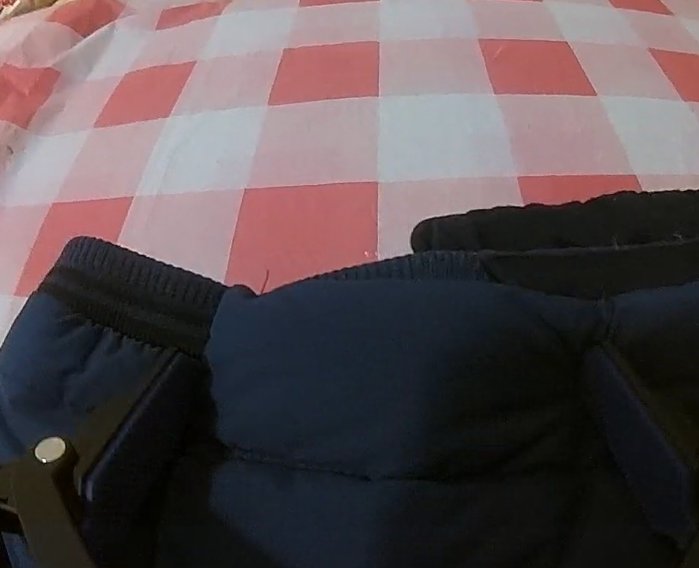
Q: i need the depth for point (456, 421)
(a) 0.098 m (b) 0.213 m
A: (a) 0.098 m
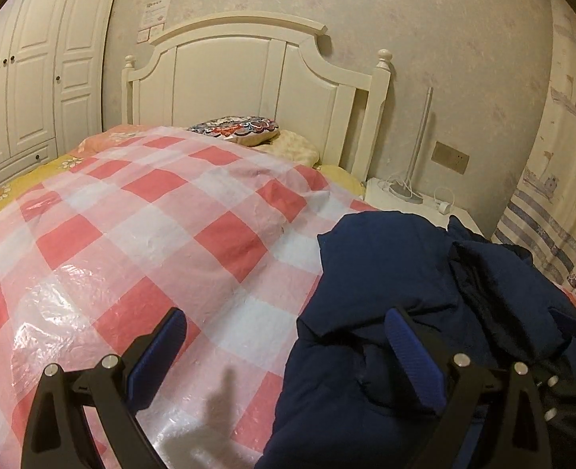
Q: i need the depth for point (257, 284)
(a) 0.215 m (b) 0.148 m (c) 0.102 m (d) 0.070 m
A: (a) 0.215 m
